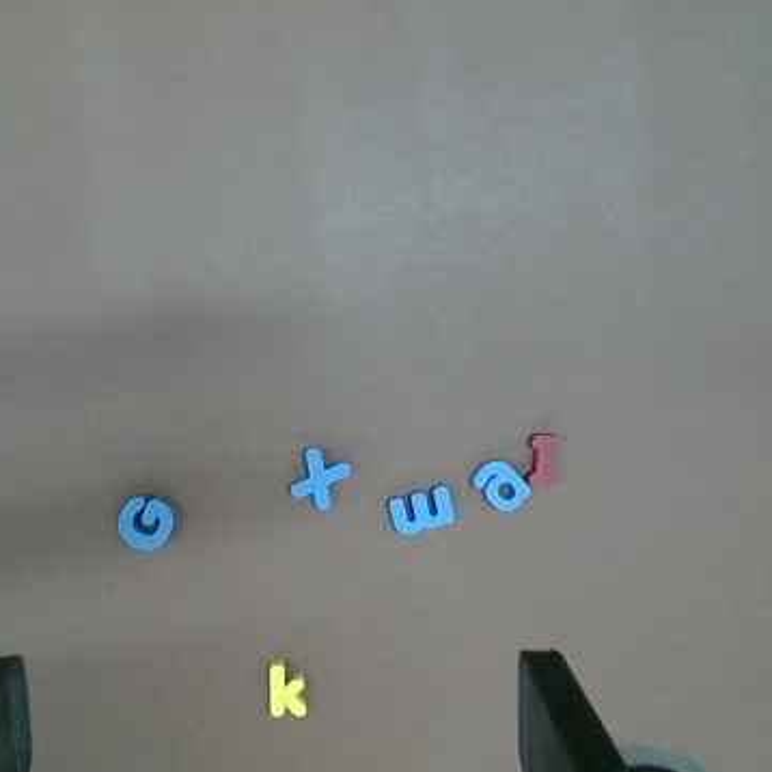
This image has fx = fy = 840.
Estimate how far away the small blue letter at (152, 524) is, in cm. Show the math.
True size ≈ 3.3 cm
Edges: (119, 524), (175, 524)
Size in the image = 175 - 119 = 56 px
Distance = focal length * true size / size in the image = 840 * 3.3 / 56 = 49.5 cm
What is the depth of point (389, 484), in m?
0.510
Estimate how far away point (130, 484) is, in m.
0.499
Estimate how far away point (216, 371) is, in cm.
49.6
